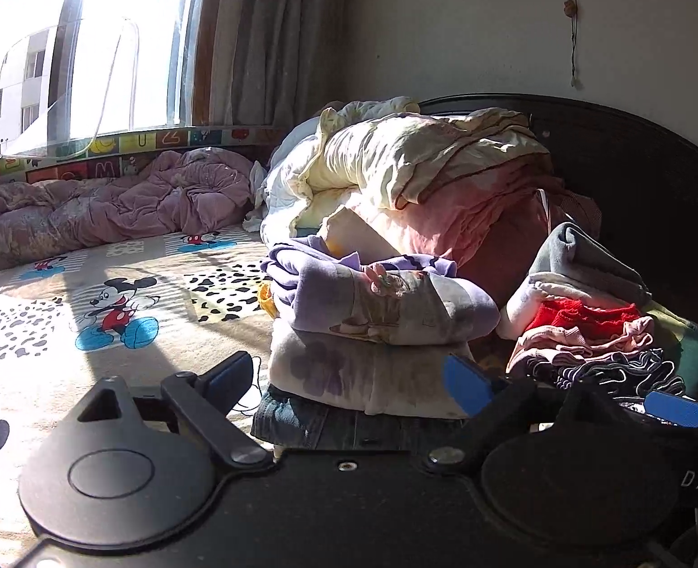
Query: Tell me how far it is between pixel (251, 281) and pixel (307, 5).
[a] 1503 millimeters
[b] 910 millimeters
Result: a
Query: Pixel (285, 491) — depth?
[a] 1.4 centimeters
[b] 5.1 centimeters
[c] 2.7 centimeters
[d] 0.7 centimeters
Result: b
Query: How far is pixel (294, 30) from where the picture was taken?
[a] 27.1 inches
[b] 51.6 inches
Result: b
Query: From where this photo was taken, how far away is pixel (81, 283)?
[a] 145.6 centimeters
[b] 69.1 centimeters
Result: b
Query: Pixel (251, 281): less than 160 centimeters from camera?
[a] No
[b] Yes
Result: b
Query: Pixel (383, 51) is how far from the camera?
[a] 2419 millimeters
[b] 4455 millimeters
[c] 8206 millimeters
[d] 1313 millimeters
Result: d
